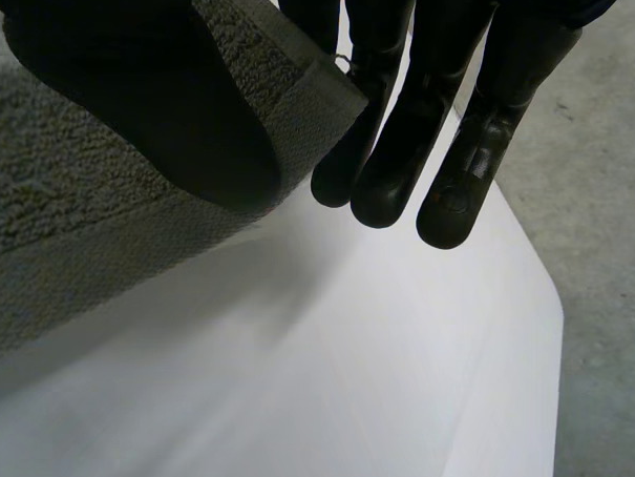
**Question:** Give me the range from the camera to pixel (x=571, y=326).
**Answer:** I'd estimate 58.8 cm.

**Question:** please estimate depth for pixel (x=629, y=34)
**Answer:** That's 43.6 cm.

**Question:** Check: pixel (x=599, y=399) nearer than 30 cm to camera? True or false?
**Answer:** False.

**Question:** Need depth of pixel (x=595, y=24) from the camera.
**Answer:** I'd say 44.7 cm.

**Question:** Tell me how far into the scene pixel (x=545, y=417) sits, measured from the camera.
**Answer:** Maybe 39.0 cm.

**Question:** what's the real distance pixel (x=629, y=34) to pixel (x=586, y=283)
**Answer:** 30.4 cm

